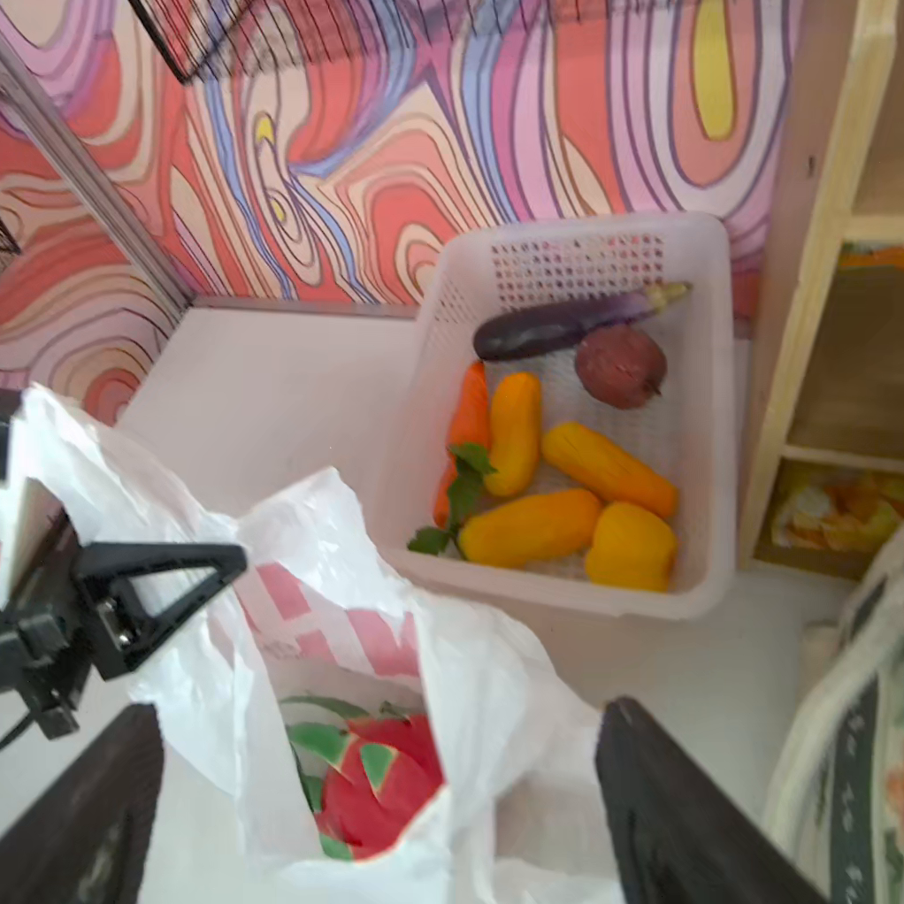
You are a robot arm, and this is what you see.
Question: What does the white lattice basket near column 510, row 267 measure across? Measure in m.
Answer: 0.263 meters

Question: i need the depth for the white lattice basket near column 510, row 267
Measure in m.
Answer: 0.636 meters

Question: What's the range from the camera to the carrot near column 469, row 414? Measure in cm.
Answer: 55.3 centimeters

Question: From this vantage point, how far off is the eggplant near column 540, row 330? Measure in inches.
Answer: 23.7 inches

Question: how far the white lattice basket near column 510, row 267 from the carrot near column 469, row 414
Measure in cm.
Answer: 17.6 centimeters

